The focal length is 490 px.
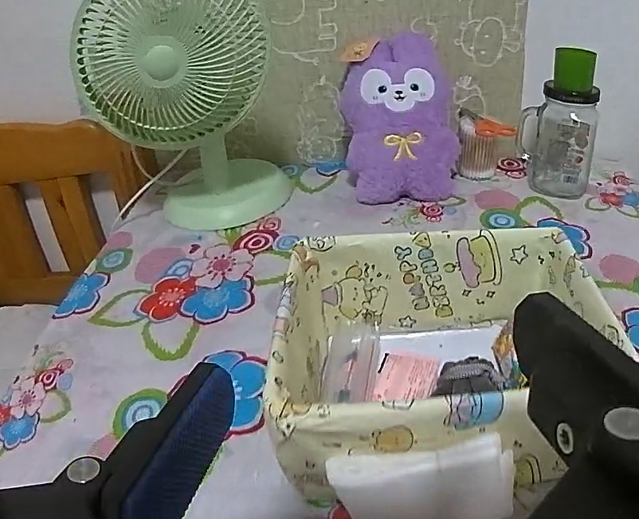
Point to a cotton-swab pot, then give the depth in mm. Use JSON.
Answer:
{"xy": [478, 153], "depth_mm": 613}

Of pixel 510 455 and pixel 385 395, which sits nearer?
pixel 510 455

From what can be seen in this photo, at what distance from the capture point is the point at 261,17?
44.1cm

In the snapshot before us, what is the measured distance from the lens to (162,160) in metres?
0.74

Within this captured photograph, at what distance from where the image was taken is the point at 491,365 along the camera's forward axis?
297 mm

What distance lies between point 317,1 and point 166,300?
0.43m

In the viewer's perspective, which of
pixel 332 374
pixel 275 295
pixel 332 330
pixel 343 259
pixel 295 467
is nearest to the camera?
pixel 295 467

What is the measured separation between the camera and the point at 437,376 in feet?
1.10

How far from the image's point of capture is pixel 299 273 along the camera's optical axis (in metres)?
0.33

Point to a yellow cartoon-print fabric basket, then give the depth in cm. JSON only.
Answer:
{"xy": [418, 428], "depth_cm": 22.2}

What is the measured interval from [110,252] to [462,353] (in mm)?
427

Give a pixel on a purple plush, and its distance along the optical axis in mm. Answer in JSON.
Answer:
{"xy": [398, 133], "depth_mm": 563}

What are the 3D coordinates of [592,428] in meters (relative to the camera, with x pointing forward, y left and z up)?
(0.058, -0.037, -0.024)

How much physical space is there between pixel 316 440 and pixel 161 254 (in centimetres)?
37.7

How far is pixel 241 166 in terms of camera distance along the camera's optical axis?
2.223 ft

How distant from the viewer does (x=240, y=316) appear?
445 mm

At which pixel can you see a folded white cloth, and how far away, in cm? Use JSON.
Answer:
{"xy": [422, 484], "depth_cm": 21.7}

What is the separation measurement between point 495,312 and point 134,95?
0.40 metres

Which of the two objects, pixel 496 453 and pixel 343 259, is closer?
pixel 496 453

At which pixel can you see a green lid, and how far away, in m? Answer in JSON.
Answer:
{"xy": [574, 68], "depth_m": 0.485}

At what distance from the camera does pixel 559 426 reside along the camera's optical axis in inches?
2.81

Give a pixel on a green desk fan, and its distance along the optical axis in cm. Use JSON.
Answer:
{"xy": [179, 89], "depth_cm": 45.3}

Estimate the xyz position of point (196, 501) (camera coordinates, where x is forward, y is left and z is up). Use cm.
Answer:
(29.1, 8.8, -15.8)
